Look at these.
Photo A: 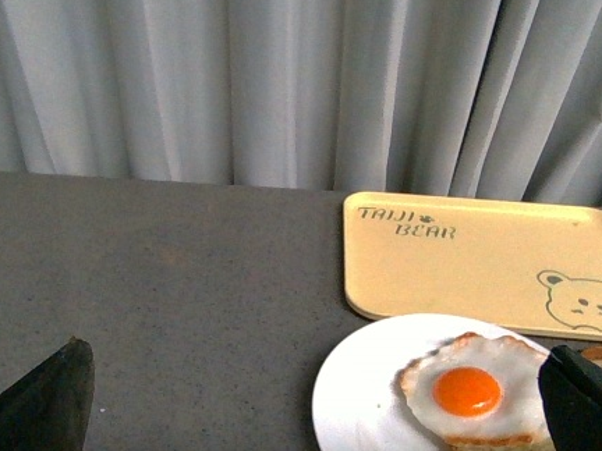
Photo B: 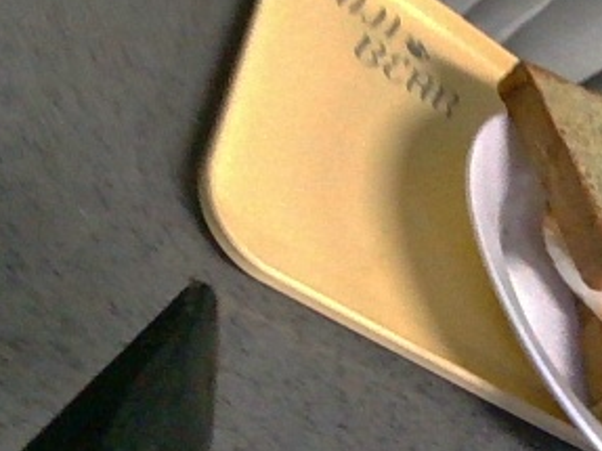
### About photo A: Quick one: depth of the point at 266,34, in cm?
60.0

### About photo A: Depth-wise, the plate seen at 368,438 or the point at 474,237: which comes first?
plate seen at 368,438

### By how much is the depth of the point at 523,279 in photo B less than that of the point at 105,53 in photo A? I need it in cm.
26.1

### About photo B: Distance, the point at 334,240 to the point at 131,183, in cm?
8.7

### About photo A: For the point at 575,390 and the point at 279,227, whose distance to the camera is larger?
point at 279,227

